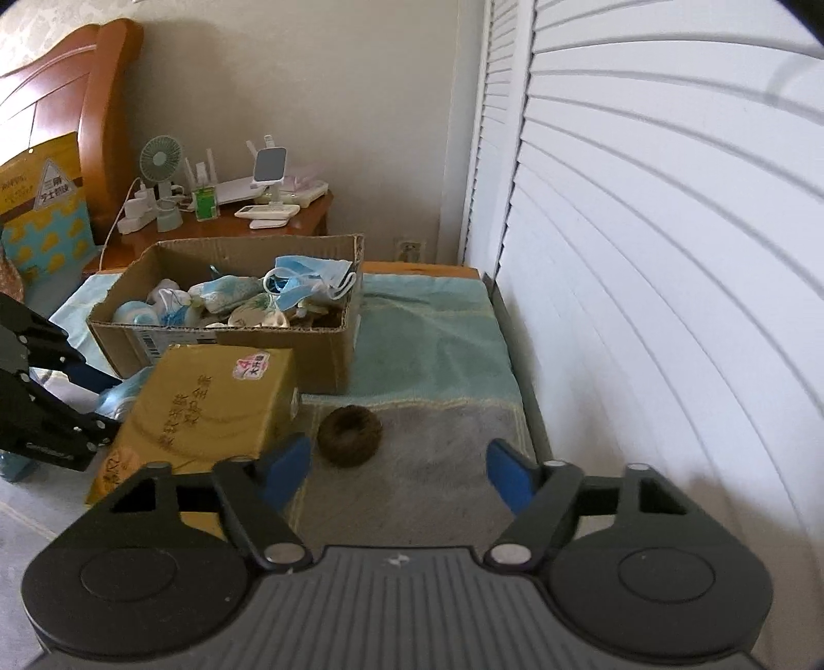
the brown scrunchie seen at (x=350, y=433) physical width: 4.3 centimetres.
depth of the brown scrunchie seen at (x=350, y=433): 24.5 centimetres.
